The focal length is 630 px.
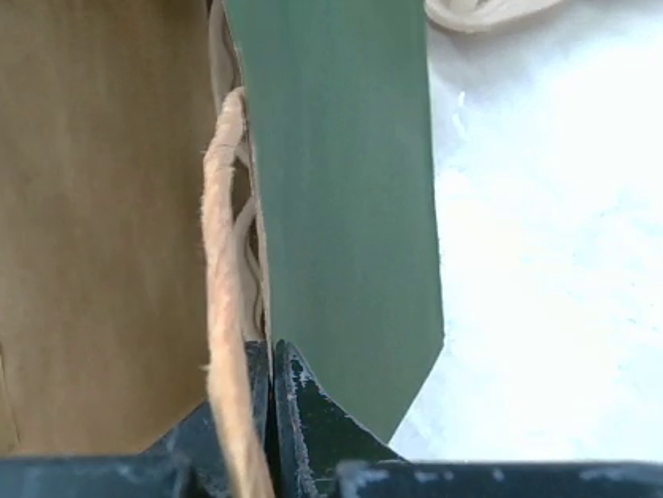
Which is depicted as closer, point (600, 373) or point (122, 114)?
point (122, 114)

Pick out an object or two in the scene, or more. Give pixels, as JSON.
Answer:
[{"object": "green wall", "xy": [332, 127]}, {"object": "twine handle", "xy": [226, 252]}]

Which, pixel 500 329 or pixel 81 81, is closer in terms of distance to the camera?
pixel 81 81

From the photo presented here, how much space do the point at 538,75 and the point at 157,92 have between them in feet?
0.911

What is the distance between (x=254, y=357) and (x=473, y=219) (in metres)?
0.344

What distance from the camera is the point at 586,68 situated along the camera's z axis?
44.3 centimetres

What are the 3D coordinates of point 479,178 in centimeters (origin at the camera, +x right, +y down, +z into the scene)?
(10.3, -4.9, 44.8)

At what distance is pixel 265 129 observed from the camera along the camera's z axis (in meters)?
0.135

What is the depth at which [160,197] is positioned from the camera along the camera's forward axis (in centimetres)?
28.0

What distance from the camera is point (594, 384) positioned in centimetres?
43.8

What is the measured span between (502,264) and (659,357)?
0.121m

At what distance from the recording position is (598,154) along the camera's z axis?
44.1cm

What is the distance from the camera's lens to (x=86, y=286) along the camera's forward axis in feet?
0.791

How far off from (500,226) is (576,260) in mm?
56

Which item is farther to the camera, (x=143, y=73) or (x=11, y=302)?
(x=143, y=73)

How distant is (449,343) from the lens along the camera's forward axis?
447 mm

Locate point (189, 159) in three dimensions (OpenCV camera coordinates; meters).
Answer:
(-0.069, -0.043, 0.300)

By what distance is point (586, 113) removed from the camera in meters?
0.442
